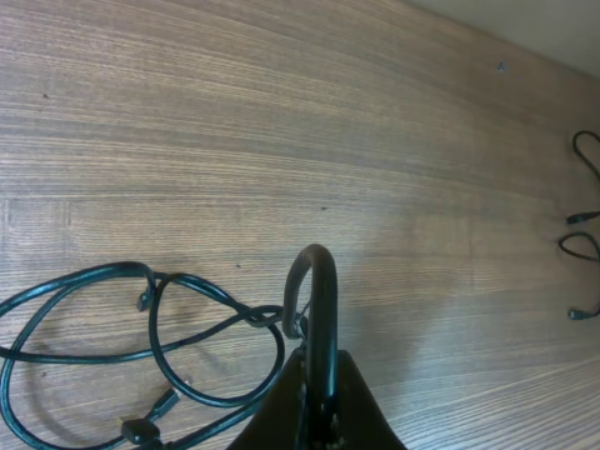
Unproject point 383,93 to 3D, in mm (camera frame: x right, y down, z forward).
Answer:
(100, -158, 481)

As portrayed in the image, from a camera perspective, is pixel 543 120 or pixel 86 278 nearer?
pixel 86 278

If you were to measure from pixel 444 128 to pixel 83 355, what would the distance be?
467 mm

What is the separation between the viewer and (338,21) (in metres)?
0.465

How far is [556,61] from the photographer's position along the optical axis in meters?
0.690

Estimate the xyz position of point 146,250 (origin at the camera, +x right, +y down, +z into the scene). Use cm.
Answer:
(-12.2, 2.1, 33.3)

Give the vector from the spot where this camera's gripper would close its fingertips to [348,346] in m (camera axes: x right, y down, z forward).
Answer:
(0.044, 0.089, 0.310)

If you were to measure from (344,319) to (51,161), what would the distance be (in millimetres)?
287

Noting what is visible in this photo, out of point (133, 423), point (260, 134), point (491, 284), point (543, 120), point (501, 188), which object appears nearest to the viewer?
point (133, 423)

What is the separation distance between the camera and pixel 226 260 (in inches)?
14.24

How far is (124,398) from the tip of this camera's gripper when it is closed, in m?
0.271

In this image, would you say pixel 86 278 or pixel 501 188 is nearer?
pixel 86 278

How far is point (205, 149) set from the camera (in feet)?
1.210

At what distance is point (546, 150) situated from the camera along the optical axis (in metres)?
0.630

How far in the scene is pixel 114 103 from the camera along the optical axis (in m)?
0.339

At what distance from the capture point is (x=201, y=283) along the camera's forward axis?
1.142 feet

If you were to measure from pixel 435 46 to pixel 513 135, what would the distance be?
0.601ft

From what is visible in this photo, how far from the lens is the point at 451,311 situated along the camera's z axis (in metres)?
0.478

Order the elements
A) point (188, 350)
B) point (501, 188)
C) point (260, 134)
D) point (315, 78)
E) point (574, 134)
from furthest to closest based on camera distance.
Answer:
point (574, 134) > point (501, 188) > point (315, 78) > point (260, 134) > point (188, 350)

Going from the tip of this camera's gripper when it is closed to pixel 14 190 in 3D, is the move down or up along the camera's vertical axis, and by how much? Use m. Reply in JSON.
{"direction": "up", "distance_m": 0.059}

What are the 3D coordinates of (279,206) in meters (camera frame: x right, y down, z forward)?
(-0.019, -0.017, 0.393)

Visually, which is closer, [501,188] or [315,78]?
[315,78]

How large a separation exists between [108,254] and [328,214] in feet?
0.672

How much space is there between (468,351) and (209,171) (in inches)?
14.48

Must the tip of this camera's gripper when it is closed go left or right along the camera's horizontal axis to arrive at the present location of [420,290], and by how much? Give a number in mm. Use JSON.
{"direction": "right", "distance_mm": 135}

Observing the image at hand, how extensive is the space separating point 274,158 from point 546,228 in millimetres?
456

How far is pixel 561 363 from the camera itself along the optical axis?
565mm
